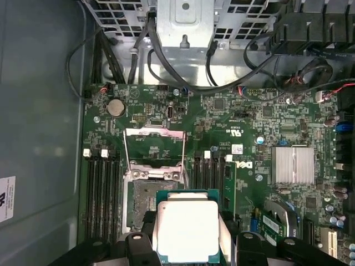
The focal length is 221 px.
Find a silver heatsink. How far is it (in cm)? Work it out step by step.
Position in the image: (292, 164)
Opposite edges: (272, 165), (314, 165)
Size in pixels = 314 - 272 = 42 px
Actual size ≈ 4.6 cm
Depth = focal length * actual size / size in pixels = 221 * 4.6 / 42 = 24.2 cm
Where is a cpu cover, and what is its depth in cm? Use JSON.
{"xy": [155, 133], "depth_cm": 26.2}
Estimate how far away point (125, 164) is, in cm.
26.0
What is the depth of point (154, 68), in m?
0.281
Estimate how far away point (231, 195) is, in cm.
22.9
